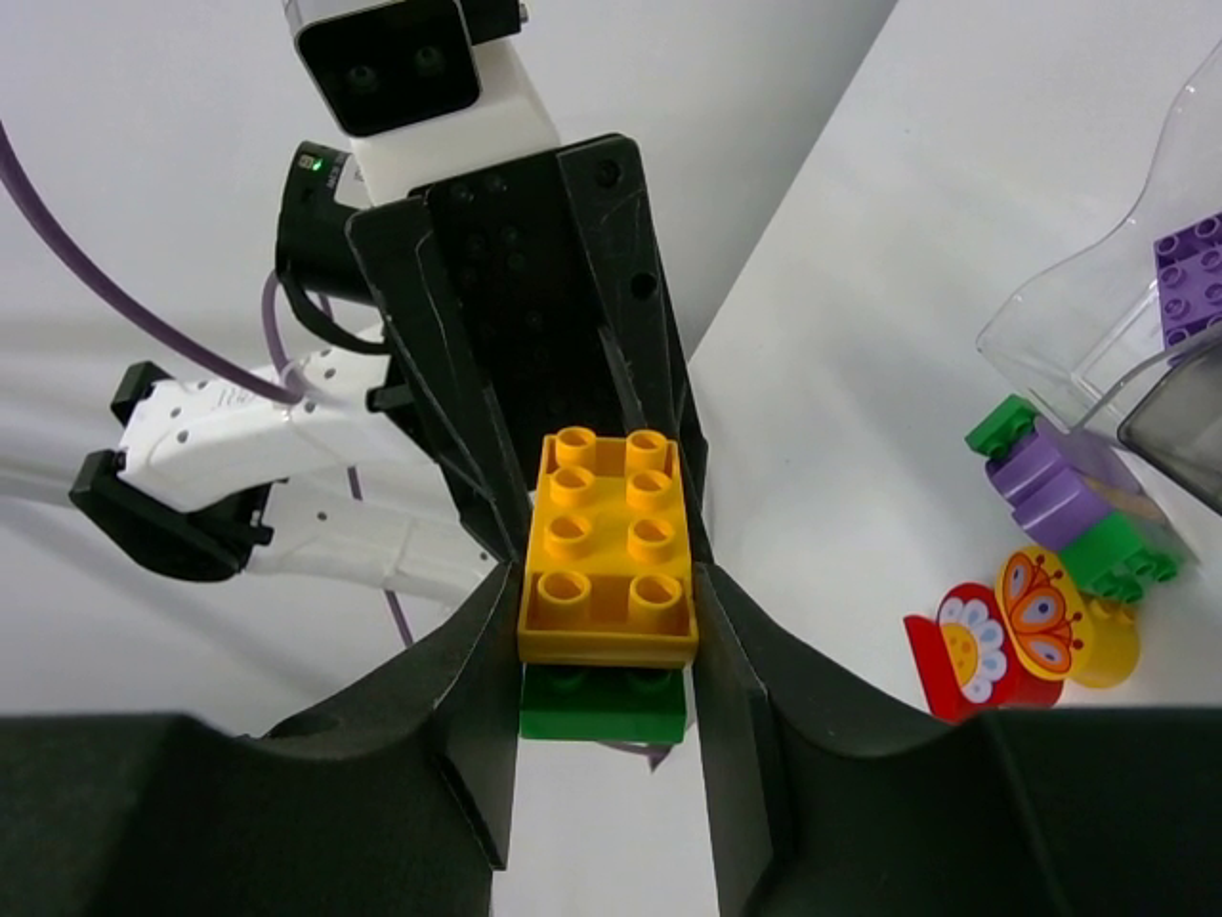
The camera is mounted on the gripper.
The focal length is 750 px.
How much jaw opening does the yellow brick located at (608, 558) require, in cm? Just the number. 3.0
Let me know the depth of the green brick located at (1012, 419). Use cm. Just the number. 34.5
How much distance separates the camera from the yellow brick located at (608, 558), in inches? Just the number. 5.5
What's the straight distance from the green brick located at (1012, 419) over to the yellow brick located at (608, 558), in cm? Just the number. 27.6
